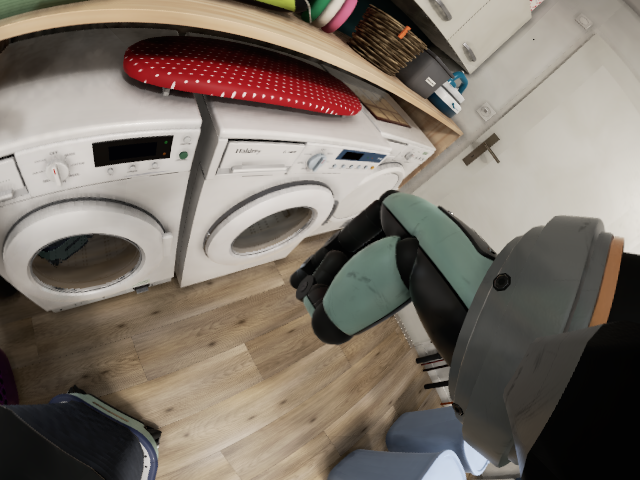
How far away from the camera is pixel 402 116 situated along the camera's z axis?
3.830 feet

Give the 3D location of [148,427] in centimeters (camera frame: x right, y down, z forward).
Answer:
(-62.3, 68.1, 57.2)

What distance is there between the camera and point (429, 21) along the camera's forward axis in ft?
2.013

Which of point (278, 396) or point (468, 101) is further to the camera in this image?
point (468, 101)

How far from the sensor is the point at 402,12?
2.605 feet

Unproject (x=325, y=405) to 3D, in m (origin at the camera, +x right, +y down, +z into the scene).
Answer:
(0.027, 0.823, 1.056)

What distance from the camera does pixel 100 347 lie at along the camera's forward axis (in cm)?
65.2

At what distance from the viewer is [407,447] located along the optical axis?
3.100ft

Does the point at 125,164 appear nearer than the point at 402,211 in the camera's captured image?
No

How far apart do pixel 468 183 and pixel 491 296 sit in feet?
4.496

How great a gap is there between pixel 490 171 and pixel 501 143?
0.529 ft

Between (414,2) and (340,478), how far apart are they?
189.0 centimetres

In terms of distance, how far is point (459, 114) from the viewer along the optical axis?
3.586ft

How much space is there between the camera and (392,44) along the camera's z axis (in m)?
0.531

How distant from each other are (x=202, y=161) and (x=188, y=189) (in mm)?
150

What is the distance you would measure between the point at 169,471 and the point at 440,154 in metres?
1.995

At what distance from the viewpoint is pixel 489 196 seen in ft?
3.515

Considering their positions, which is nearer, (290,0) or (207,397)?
(290,0)

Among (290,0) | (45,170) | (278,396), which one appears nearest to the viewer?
(45,170)

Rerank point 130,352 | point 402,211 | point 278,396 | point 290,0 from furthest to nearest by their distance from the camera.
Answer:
point 278,396, point 130,352, point 290,0, point 402,211

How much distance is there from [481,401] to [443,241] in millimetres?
46

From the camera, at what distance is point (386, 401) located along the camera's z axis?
1239mm

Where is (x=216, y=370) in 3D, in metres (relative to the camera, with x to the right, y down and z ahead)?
(-0.436, 0.550, 0.893)
